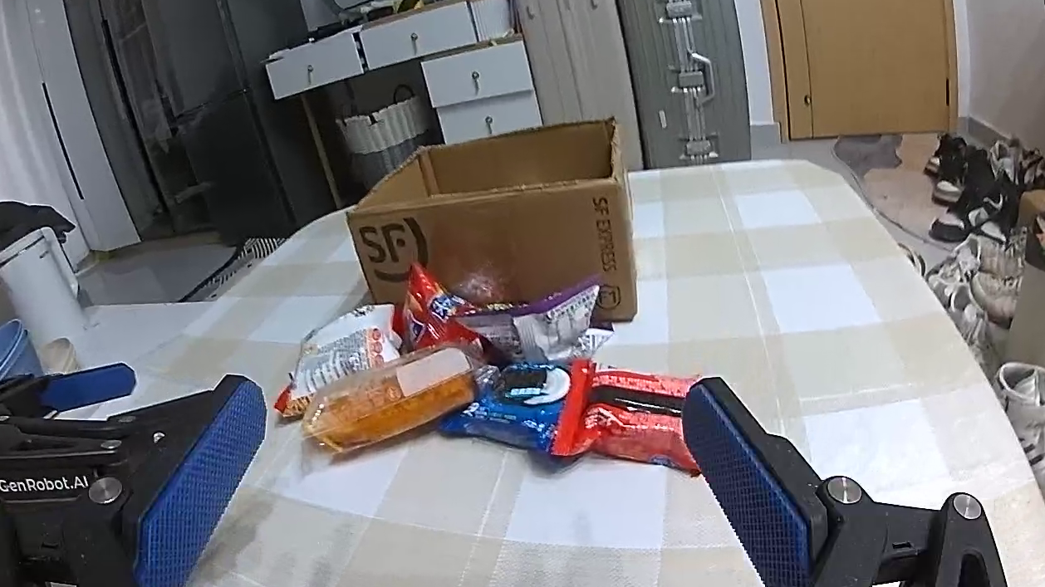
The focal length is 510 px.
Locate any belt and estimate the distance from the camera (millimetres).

This photo doesn't show any belt.

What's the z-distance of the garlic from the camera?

No garlic in view, so I can't say.

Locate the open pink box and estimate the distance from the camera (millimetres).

I don't see any open pink box in this image.

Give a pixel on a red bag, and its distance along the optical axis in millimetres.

(429, 310), 320 millimeters

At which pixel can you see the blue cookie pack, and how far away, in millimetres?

(517, 405), 251 millimeters

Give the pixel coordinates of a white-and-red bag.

(337, 347)

